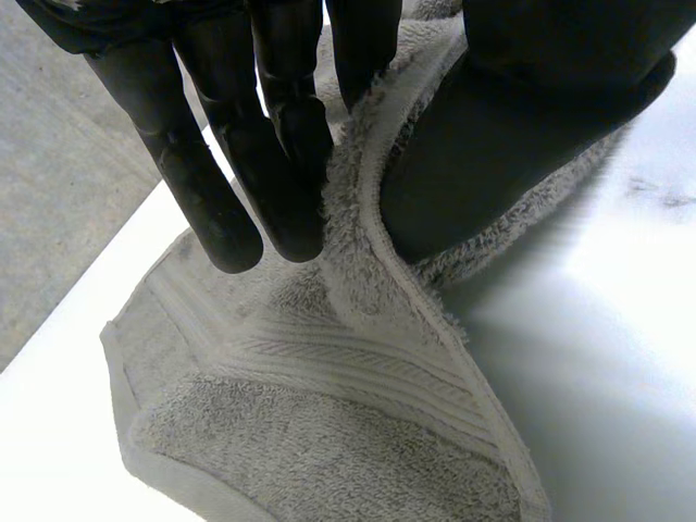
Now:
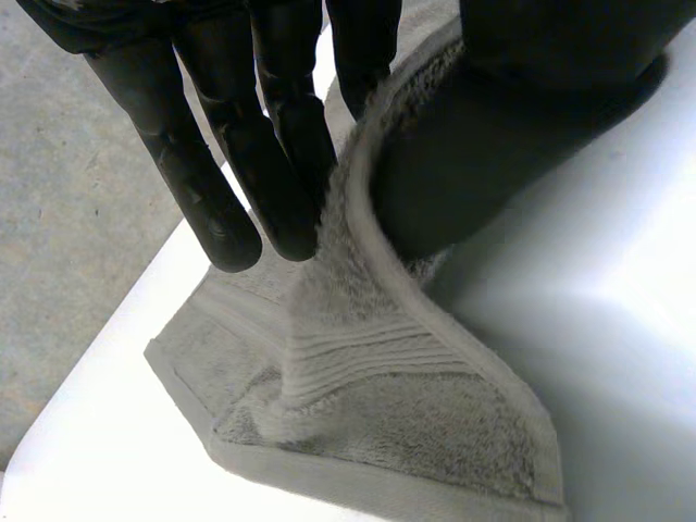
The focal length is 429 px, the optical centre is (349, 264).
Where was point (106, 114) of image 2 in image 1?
[8, 149]
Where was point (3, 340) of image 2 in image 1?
out of view
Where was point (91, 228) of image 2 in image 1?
out of view
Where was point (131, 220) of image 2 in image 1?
[35, 260]
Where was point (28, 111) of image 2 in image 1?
out of view
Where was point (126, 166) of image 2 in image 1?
[31, 204]
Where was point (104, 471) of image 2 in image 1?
out of view
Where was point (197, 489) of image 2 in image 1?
out of view
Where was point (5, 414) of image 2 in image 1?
out of view
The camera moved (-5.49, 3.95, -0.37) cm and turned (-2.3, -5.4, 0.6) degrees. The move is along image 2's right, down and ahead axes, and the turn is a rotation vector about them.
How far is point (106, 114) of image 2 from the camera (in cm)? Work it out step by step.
Same point in image 1: (8, 149)
Lens distortion: small
Without the rotation = (8, 149) rotated by (2.3, 5.4, -0.6) degrees = (65, 142)
Parallax in x = 65 - 106 = -41 px
Pixels from centre = 65 - 349 = -284 px
Depth = (focal length * move right - pixels from centre * move ahead) / parallax = (429 * (-5.49) - (-284) * (-0.37)) / (-41) = (-2355.21 - 105.08) / (-41) = -2460.29 / (-41) = 60.0 cm
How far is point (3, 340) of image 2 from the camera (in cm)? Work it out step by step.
Same point in image 1: out of view, so can't triangulate
Estimated depth ≈ 56.2 cm
